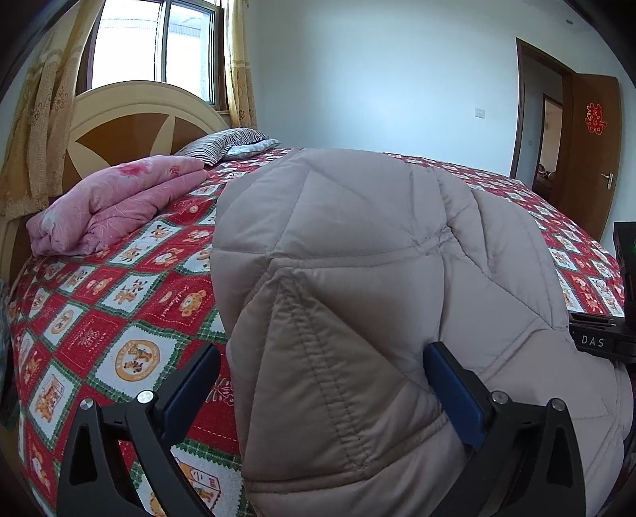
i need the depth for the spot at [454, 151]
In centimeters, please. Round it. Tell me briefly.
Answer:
In this image, the depth of the spot at [454, 151] is roughly 187 cm.
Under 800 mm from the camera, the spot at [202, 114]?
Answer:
No
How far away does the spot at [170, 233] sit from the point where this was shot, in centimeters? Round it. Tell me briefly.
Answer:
Relative to the camera, the spot at [170, 233] sits at a depth of 41 cm.
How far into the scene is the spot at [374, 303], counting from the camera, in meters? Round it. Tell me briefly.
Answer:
The distance between the lens and the spot at [374, 303] is 0.09 m.
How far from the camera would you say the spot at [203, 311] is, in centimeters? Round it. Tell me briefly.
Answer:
The camera sees the spot at [203, 311] at a depth of 23 cm.
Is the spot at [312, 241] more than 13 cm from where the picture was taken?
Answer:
No
